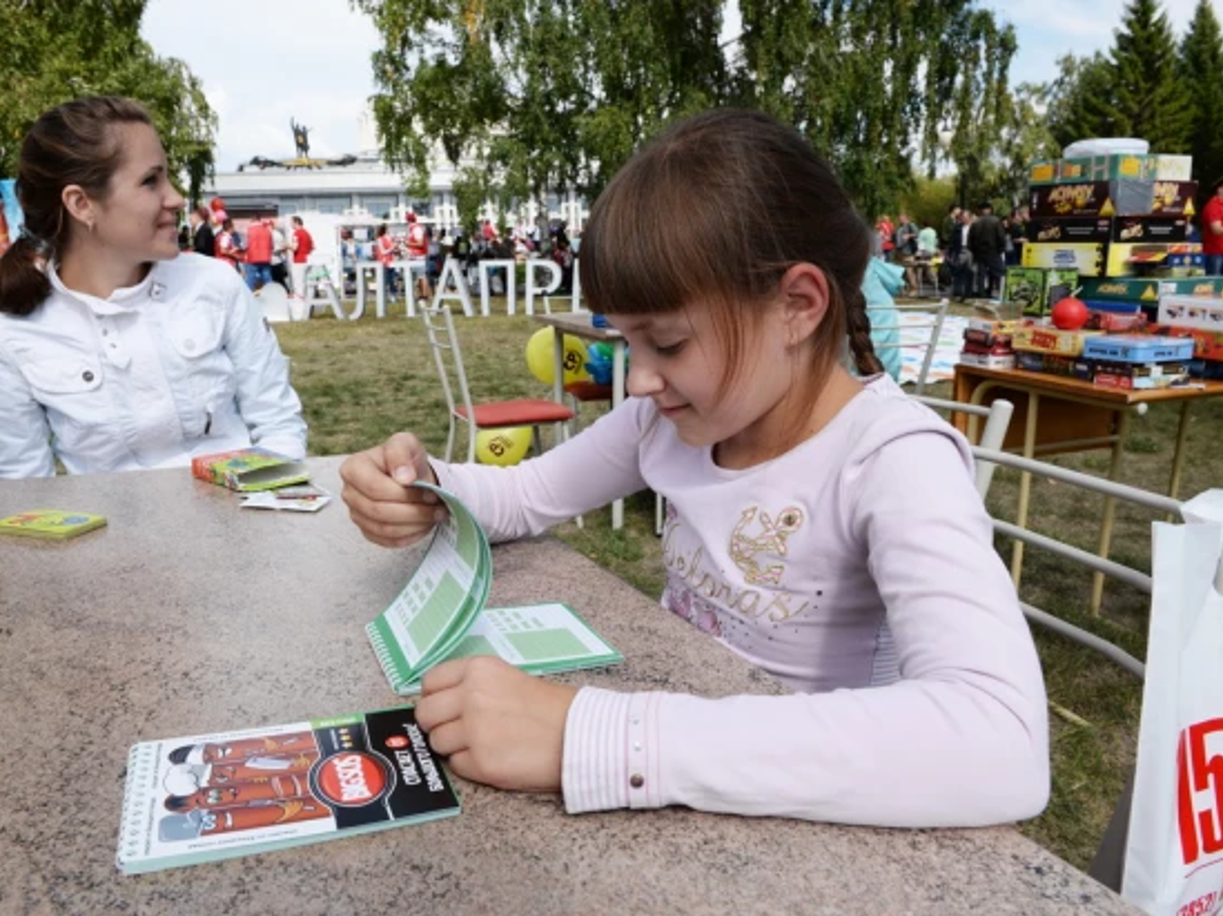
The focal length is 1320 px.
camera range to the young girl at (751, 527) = 112.9cm
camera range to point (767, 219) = 107.5cm
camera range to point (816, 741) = 94.7cm
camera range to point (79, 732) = 100.9cm
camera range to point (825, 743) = 94.6cm
